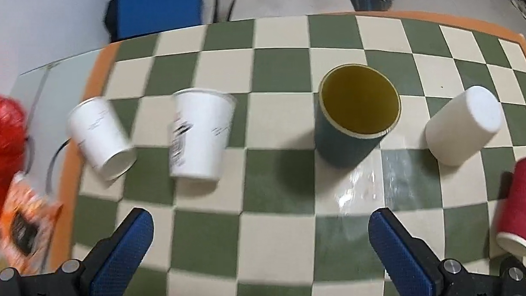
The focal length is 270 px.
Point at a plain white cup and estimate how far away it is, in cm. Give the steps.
Location: (201, 126)
Edges: (198, 179), (205, 89)
Size in the image = √((205 − 198)² + (179 − 89)²) = 90 px
True size ≈ 9.1 cm
Depth = focal length × true size ÷ size in the image = 270 × 9.1 ÷ 90 = 27.3 cm
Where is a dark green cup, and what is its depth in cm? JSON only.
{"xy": [359, 103], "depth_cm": 24.3}
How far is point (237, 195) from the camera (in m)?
0.289
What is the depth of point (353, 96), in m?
0.239
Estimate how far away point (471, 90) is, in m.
0.211
